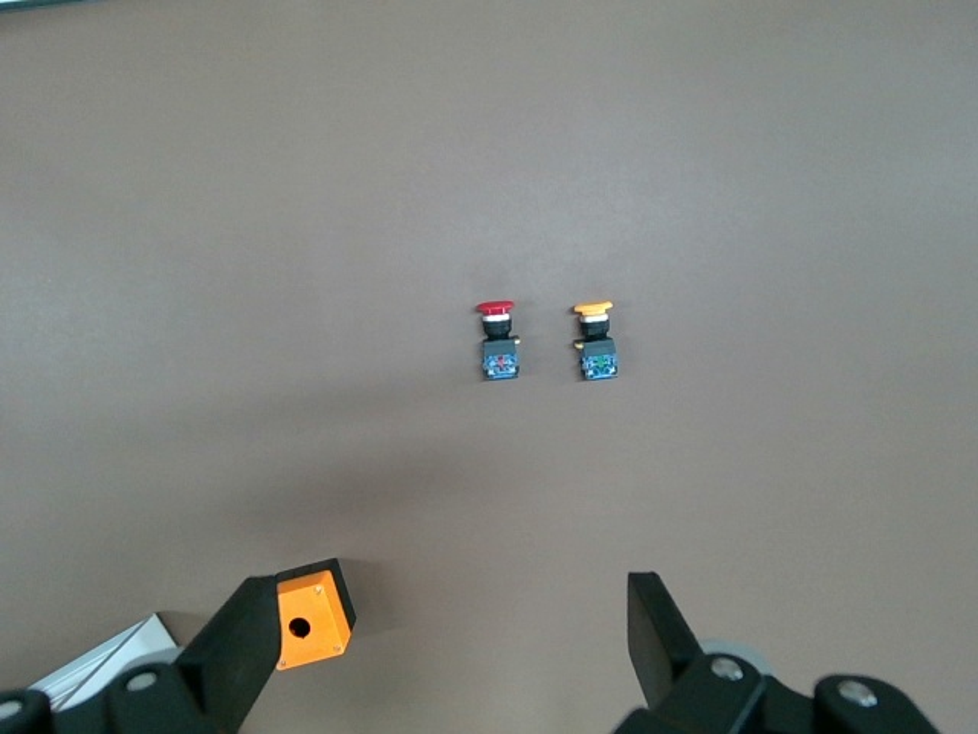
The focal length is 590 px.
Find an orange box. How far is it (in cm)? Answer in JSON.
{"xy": [314, 617], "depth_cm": 58.7}
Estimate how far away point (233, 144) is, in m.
0.589
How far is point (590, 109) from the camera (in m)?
0.589
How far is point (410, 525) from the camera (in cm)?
64.1
